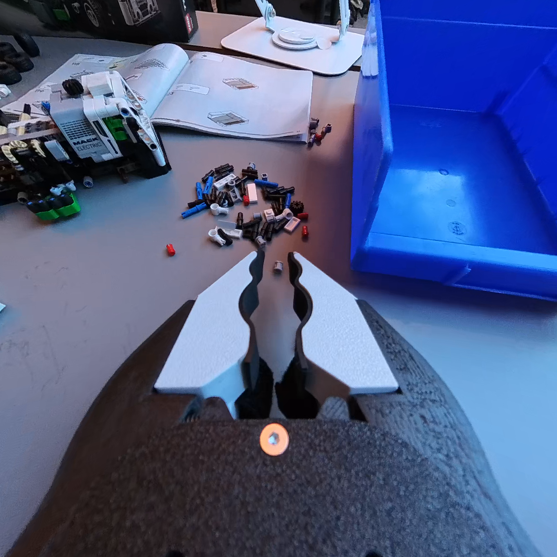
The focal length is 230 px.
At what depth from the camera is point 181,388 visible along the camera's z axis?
6.4cm

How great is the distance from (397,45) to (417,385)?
368 millimetres

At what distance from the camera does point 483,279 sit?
0.147 meters

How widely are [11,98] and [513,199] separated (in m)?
0.615

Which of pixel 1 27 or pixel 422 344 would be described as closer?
pixel 422 344

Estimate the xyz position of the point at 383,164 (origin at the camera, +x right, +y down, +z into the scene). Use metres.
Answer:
(0.048, -0.052, 0.106)

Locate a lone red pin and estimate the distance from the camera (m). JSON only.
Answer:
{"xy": [170, 249], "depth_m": 0.193}

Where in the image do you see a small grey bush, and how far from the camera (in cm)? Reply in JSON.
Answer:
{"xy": [278, 267], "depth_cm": 18.5}

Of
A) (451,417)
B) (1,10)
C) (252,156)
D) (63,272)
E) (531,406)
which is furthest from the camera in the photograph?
(1,10)

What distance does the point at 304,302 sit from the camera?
99 mm

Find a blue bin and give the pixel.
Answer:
(373,168)

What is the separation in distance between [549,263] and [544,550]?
5.79 inches

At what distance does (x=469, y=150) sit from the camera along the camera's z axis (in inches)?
10.45

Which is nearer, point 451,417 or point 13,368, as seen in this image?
point 451,417

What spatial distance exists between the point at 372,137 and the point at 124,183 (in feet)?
0.773

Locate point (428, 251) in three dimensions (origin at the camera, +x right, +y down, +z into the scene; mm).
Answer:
(90, -16, 139)

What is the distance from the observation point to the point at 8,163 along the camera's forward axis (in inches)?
8.49

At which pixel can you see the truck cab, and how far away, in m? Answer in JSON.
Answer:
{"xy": [99, 129], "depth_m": 0.193}

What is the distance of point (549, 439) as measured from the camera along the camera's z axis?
0.137 meters

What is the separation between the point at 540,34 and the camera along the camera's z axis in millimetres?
240

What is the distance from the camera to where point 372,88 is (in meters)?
0.155
